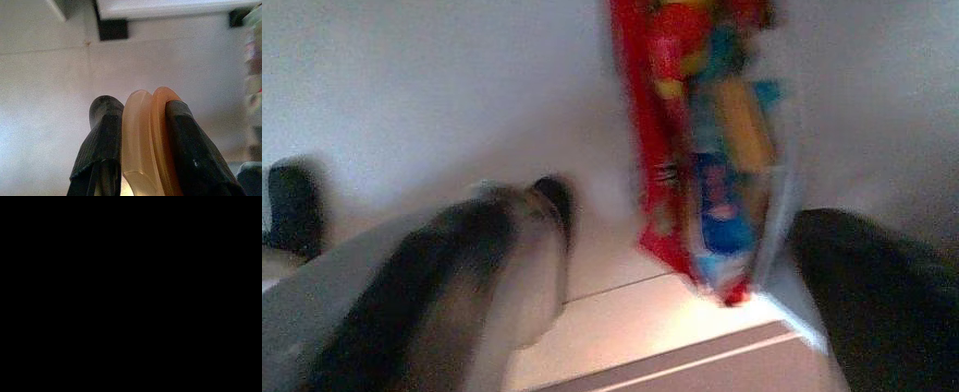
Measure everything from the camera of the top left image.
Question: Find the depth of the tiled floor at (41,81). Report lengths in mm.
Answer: Approx. 660 mm.

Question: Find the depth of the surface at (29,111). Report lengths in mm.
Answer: Approx. 650 mm.

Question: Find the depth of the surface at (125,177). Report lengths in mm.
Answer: Approx. 67 mm.

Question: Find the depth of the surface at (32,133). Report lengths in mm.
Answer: Approx. 646 mm.

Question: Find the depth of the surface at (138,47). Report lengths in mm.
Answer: Approx. 681 mm.

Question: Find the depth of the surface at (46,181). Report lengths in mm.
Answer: Approx. 643 mm.

